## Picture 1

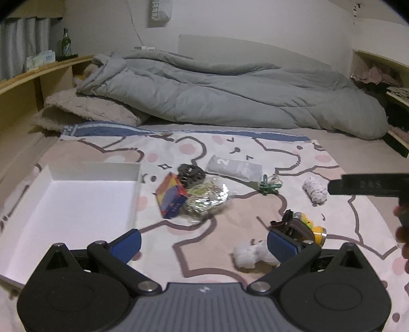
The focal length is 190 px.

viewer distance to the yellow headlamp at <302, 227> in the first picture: 0.288 m.
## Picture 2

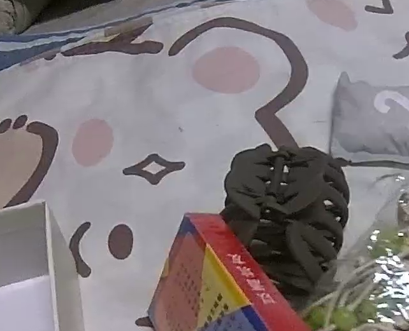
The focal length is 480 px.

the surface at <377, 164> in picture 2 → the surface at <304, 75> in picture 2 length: 0.092 m.
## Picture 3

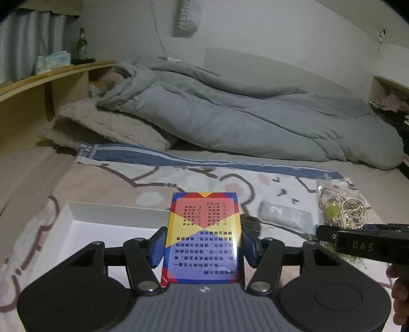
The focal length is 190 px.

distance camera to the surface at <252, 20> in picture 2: 0.358 m.
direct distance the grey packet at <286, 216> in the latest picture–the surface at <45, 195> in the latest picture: 0.635 m.
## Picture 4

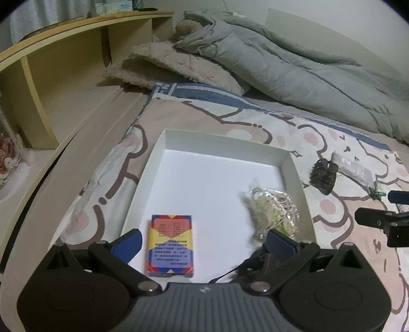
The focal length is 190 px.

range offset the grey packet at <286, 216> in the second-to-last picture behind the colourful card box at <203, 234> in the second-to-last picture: 0.279 m.
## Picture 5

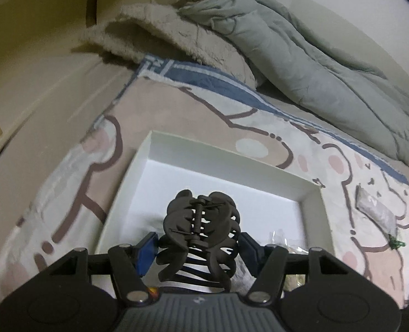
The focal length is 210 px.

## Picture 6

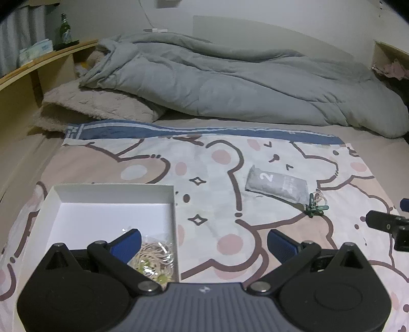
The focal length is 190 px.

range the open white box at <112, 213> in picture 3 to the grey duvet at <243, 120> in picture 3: 0.583 m.
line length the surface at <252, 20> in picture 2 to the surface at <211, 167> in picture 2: 0.140 m.
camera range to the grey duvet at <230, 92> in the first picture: 0.752 m.
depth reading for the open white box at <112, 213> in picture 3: 0.349 m.
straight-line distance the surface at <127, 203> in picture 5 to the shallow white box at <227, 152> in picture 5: 0.142 m.
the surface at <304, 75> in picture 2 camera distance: 0.321 m.
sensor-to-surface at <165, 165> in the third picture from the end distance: 0.372 m.
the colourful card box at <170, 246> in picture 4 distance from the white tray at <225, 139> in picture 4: 0.239 m.
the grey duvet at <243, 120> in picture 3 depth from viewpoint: 0.707 m.
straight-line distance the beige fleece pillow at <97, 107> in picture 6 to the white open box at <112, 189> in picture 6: 0.324 m.
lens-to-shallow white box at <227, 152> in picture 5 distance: 0.276 m.
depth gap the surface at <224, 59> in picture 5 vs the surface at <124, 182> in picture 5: 0.255 m.
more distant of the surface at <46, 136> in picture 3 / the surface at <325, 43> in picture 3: The surface at <325, 43> in picture 3.
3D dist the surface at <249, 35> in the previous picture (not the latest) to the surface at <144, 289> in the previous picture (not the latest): 0.555 m.
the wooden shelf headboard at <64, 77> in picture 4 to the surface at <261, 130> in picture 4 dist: 0.769 m.
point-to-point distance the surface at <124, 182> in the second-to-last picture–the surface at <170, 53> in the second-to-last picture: 0.391 m.
